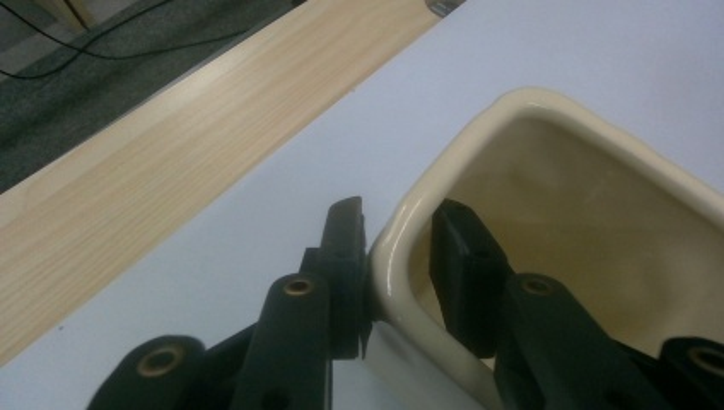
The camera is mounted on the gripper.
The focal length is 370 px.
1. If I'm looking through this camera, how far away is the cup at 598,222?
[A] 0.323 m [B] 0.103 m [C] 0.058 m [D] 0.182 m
B
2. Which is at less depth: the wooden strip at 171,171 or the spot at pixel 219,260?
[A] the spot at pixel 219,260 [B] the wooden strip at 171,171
A
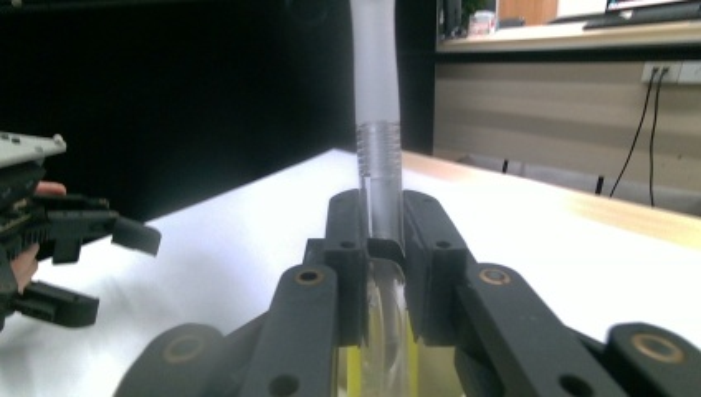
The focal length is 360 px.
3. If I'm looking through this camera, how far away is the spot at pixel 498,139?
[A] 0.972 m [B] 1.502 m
B
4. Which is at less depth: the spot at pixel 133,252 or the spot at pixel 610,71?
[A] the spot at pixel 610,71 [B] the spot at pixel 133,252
B
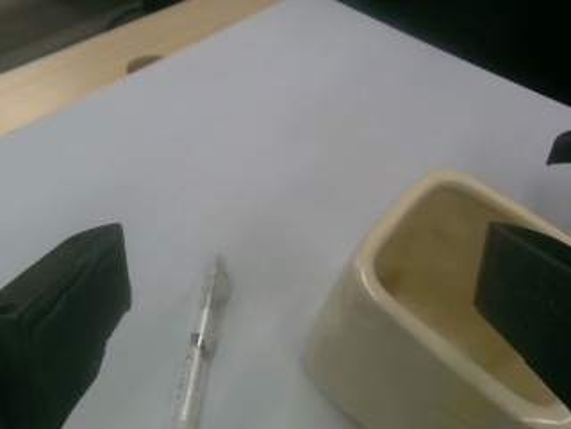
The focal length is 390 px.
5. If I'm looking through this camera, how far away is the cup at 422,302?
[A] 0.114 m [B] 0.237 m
B
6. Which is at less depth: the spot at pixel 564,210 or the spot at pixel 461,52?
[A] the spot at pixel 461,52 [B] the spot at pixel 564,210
B
